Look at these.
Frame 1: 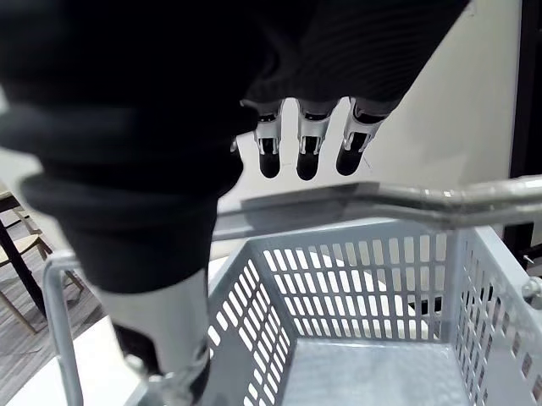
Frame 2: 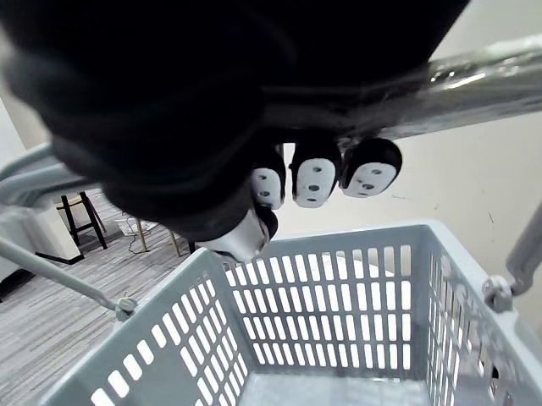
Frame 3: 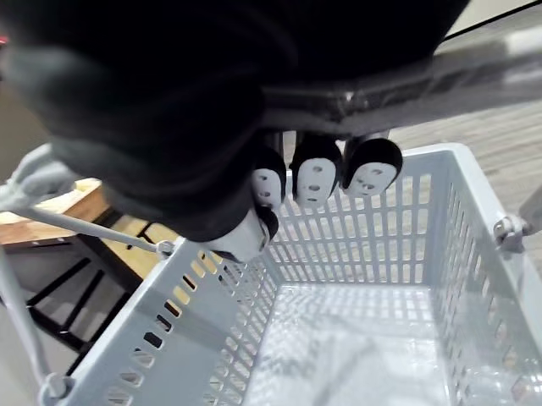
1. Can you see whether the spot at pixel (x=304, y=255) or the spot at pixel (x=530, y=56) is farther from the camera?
The spot at pixel (x=304, y=255)
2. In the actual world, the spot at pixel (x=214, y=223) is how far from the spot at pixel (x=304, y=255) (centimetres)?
About 29.3 cm
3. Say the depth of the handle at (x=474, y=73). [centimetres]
About 4.6 cm
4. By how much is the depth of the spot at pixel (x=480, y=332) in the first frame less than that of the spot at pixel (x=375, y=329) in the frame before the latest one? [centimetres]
7.4 cm
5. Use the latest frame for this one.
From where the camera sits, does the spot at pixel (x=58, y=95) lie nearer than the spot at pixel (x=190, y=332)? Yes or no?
Yes
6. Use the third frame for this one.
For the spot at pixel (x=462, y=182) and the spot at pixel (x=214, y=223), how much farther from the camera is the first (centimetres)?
About 11.0 cm
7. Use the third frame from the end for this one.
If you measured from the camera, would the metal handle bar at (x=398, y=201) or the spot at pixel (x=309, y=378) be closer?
The metal handle bar at (x=398, y=201)
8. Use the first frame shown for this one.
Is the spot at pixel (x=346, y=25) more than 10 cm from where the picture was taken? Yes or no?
No
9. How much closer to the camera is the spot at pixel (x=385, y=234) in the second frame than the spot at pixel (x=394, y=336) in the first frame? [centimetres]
8.2 cm
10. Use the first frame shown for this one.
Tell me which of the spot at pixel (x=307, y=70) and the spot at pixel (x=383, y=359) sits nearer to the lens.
The spot at pixel (x=307, y=70)
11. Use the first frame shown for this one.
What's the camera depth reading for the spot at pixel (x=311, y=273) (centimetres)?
About 32.7 cm
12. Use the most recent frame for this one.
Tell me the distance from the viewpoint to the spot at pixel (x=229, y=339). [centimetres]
About 30.2 cm
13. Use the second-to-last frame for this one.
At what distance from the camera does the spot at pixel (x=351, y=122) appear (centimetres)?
About 7.4 cm
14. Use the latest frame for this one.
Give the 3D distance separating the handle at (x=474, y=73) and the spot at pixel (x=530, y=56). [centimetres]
About 0.8 cm
